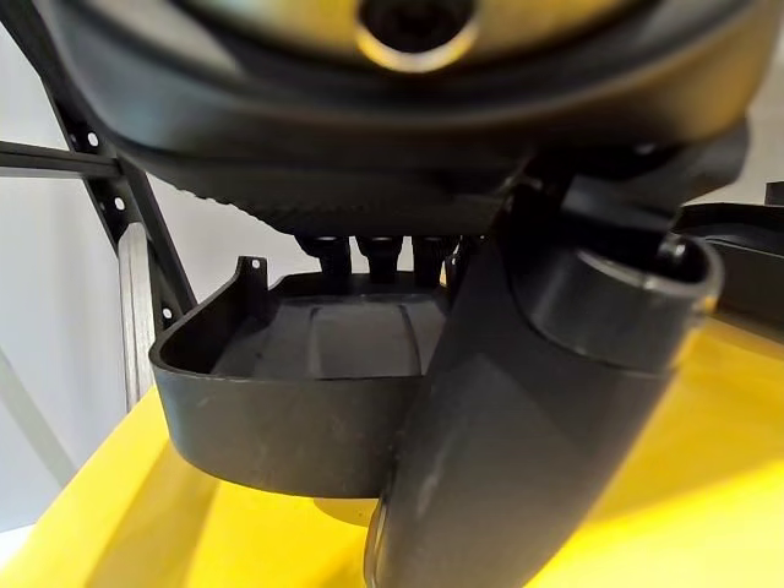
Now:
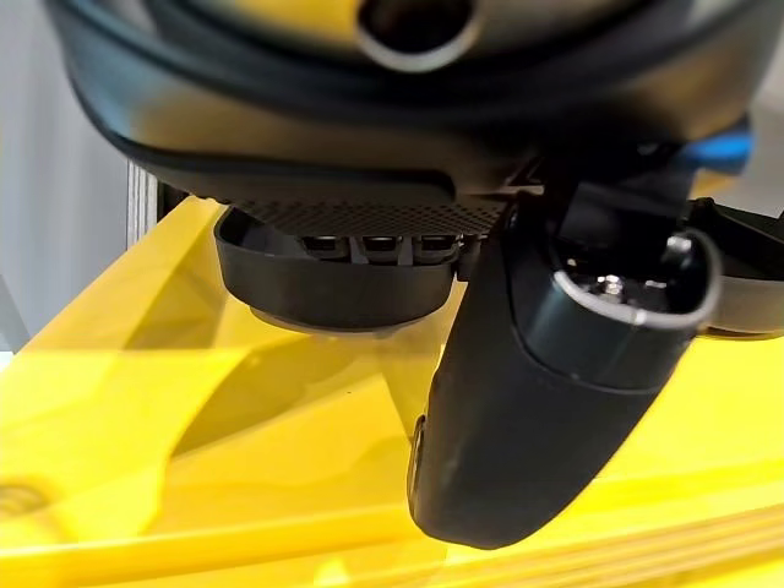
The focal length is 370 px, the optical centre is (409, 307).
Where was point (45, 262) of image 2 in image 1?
[99, 429]
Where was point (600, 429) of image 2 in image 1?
on the gripper
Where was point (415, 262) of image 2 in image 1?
on the gripper
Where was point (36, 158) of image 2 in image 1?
[75, 334]
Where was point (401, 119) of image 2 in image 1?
on the gripper
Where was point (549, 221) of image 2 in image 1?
on the gripper
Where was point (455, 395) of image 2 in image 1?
on the gripper
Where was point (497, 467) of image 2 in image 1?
on the gripper
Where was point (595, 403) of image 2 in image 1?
on the gripper
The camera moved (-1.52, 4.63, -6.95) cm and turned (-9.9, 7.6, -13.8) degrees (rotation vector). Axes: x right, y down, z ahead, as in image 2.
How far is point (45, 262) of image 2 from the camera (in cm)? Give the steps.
Same point in image 1: (99, 429)
Lens distortion: small
With the camera's turn undone = (99, 429) rotated by (9.9, -7.6, 13.8) degrees = (-1, 283)
Parallax in x = -1 - 45 = -46 px
Pixels from centre = -1 - 409 = -410 px
Depth = (focal length * move right - pixels from centre * move ahead) / parallax = (370 * (-1.52) - (-410) * (-6.95)) / (-46) = (-562.4 - 2849.5) / (-46) = -3411.9 / (-46) = 74.2 cm
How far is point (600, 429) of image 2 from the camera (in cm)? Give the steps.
Same point in image 1: it moves with the camera, so can't triangulate
Depth ≈ 6.0 cm
